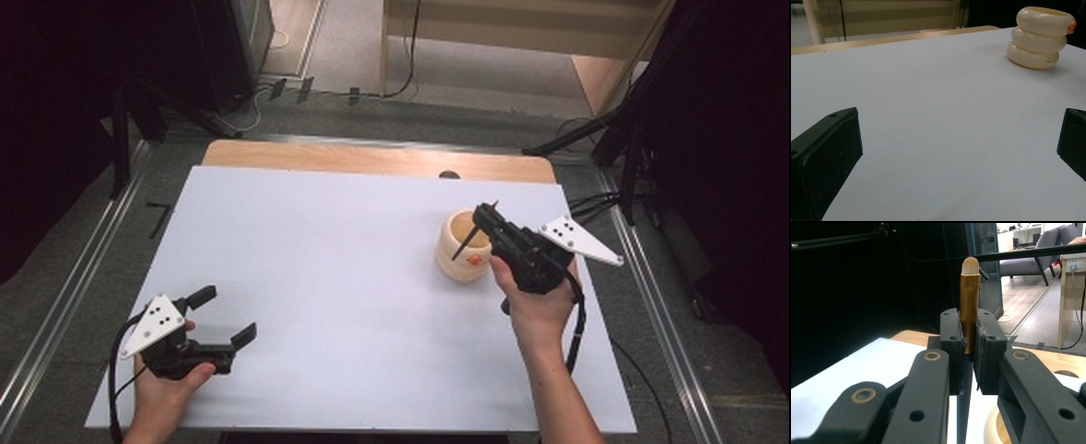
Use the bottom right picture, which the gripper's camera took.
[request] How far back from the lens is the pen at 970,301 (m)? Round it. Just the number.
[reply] 0.1
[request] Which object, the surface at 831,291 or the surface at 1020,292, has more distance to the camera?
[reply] surface at 1020,292
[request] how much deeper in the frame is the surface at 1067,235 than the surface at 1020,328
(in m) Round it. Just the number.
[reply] 0.8
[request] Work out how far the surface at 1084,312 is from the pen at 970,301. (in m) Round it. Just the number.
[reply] 2.4
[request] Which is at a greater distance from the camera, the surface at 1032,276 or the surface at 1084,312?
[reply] surface at 1032,276
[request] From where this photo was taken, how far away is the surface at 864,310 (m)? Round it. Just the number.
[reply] 1.4
